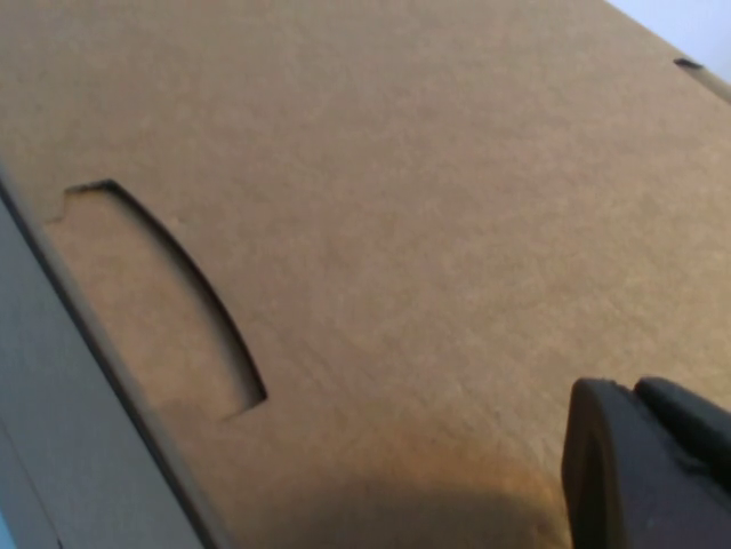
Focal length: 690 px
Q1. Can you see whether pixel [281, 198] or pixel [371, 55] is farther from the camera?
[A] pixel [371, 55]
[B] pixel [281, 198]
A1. [A]

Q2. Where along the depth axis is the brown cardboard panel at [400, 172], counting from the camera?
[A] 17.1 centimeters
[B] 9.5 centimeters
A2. [A]

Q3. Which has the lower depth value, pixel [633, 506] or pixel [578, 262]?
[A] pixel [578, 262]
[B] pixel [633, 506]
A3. [B]

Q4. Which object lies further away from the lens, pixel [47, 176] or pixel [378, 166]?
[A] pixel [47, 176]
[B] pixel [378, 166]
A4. [B]

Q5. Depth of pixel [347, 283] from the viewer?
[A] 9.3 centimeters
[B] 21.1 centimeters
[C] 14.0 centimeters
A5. [C]

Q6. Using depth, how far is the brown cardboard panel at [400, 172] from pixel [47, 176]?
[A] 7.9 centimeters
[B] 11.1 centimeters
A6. [A]

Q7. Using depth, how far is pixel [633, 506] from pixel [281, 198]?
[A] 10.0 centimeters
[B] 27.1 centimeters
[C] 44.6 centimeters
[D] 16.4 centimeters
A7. [A]

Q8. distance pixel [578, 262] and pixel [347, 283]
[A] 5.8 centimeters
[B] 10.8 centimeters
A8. [A]

